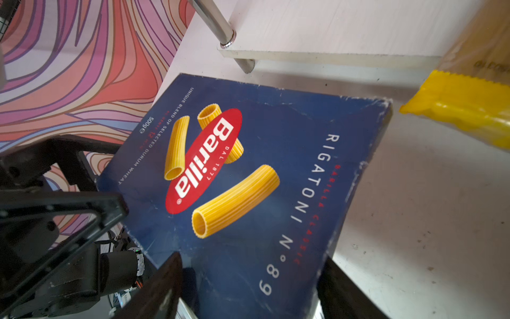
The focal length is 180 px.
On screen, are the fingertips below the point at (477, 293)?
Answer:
No.
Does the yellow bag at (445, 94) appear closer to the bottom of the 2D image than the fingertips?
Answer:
No.
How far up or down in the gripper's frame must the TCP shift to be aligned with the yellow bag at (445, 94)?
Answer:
Move 7.1 cm up.
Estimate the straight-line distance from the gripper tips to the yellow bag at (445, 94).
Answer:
Looks like 15.0 cm.
